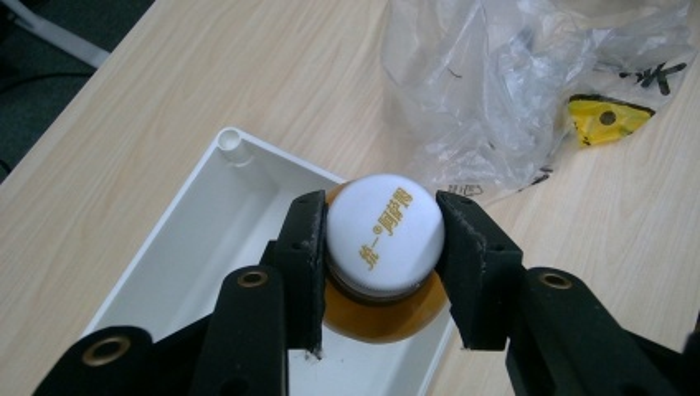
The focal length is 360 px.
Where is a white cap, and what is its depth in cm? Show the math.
Location: (385, 228)
Endpoints: (385, 175), (385, 297)
Span in the image = 297 - 175 = 122 px
True span ≈ 3.2 cm
Distance = focal length * true span / span in the image = 360 * 3.2 / 122 = 9.4 cm
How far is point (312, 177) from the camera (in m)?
0.257
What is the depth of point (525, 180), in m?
0.281
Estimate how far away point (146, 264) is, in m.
0.244
